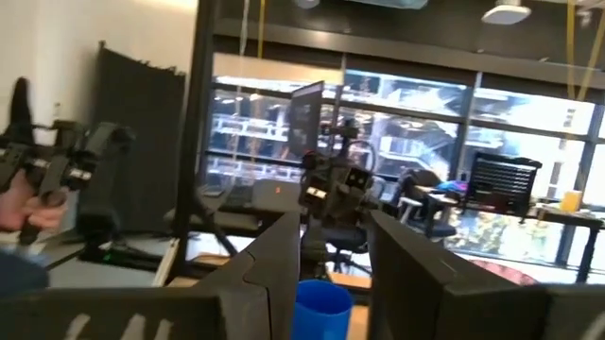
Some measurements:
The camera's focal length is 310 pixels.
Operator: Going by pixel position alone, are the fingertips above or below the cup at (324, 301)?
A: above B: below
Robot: A
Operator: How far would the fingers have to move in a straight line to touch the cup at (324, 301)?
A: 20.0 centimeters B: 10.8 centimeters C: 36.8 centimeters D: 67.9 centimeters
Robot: C
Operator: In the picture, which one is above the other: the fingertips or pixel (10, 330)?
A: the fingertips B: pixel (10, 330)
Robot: A
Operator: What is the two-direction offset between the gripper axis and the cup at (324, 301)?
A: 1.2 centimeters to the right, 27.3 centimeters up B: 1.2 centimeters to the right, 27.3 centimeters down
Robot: B
